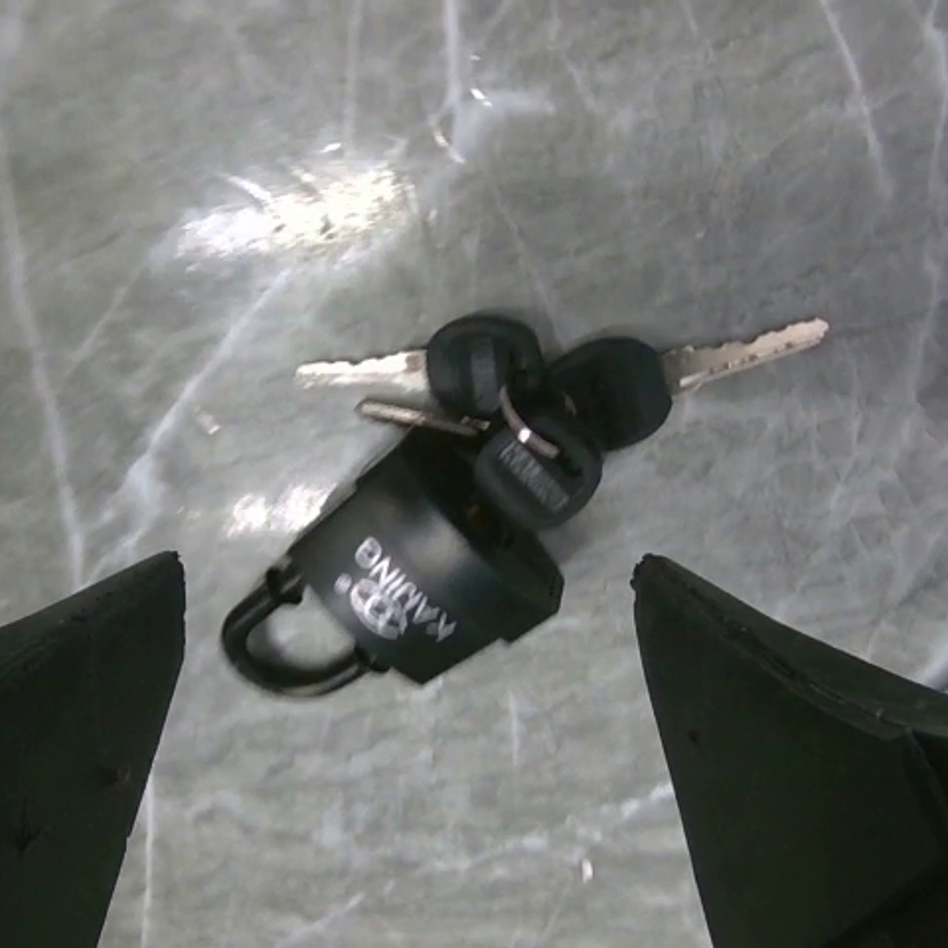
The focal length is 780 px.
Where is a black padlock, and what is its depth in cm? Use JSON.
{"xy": [411, 561], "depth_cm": 18.7}
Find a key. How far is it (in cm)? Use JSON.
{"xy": [623, 386], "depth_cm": 17.9}
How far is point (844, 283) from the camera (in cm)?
16.8
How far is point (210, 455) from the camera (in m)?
0.22
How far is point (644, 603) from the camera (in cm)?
14.2
